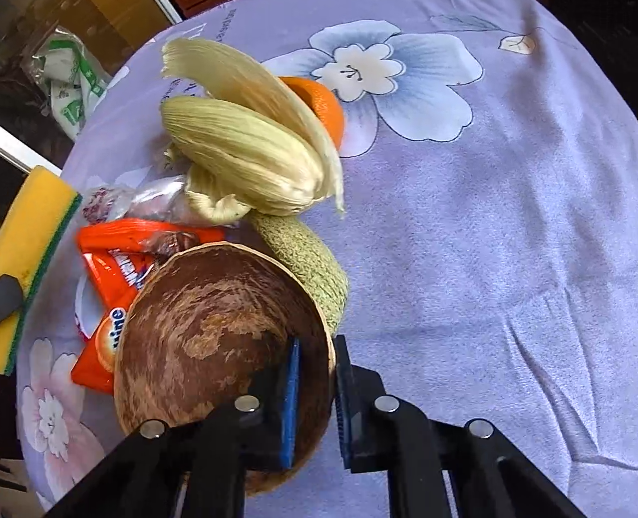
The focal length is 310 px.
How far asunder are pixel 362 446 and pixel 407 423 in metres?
0.01

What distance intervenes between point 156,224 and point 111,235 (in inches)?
0.98

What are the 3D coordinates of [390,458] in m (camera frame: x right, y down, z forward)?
(0.017, 0.047, 0.060)

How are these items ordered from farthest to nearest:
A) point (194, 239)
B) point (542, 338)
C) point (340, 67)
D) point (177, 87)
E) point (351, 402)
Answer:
point (177, 87) > point (340, 67) > point (194, 239) > point (542, 338) > point (351, 402)

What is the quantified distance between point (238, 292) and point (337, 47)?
200 millimetres

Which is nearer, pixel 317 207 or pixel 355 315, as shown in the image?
pixel 355 315

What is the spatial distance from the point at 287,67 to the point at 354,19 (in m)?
0.09

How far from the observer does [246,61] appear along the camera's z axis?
5.05 inches

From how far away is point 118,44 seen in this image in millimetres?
673

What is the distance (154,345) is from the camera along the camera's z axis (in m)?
0.12

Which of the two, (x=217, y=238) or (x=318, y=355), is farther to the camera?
(x=217, y=238)

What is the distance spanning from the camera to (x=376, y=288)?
0.13 meters

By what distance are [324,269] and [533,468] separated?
0.10 metres

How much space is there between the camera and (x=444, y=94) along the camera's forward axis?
0.16 meters

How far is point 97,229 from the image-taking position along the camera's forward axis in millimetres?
127

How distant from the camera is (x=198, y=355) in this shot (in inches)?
5.22

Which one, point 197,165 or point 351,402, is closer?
point 351,402

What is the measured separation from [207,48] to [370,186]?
4.78 inches

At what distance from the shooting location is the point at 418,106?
16.2 cm

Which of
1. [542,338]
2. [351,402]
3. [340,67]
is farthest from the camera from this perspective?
[340,67]

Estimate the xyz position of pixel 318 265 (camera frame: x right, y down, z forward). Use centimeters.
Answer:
(0.0, 0.3, 12.6)

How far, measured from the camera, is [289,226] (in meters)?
0.13

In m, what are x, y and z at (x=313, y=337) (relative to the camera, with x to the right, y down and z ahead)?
(-0.002, 0.030, 0.115)
